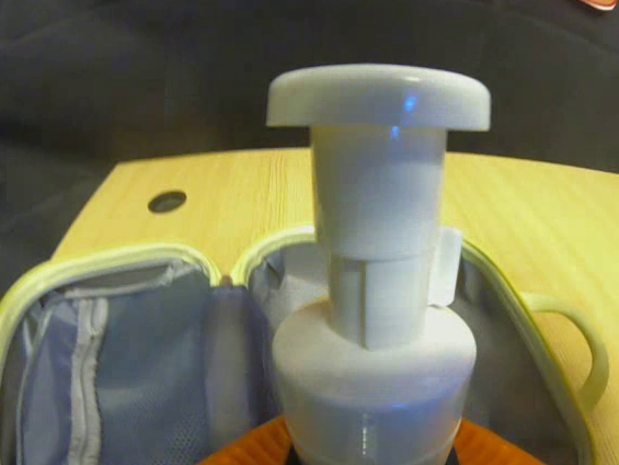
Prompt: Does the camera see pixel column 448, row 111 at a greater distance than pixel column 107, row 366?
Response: No.

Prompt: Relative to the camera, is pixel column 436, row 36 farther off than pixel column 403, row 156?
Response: Yes.

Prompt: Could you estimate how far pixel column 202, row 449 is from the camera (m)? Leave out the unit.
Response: 0.14

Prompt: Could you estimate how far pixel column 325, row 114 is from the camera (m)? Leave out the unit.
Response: 0.06

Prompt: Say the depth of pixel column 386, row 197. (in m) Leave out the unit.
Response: 0.06

